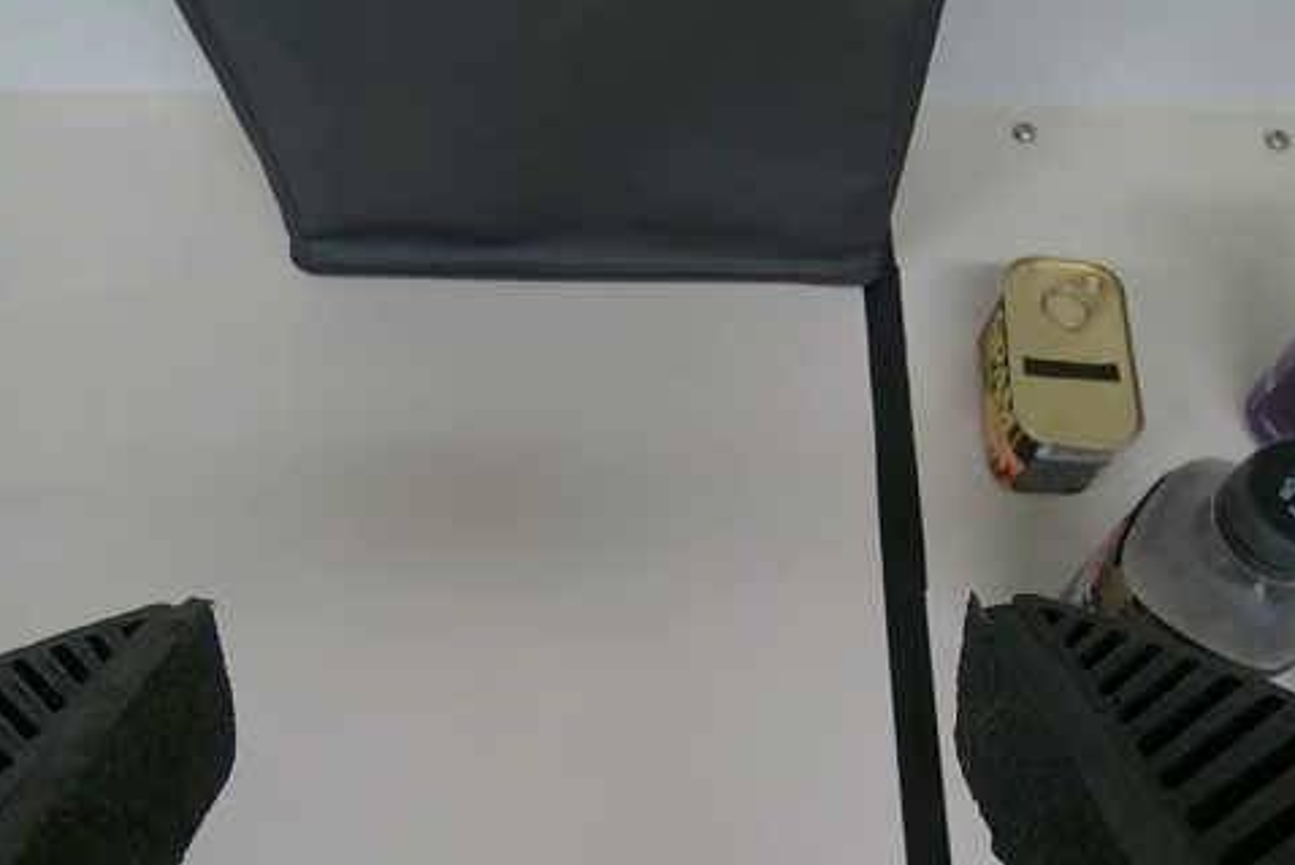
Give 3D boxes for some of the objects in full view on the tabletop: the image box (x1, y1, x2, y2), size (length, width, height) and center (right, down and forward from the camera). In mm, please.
- gold rectangular tin can: [978, 258, 1143, 494], [103, 62, 46], [185, -22, 495] mm

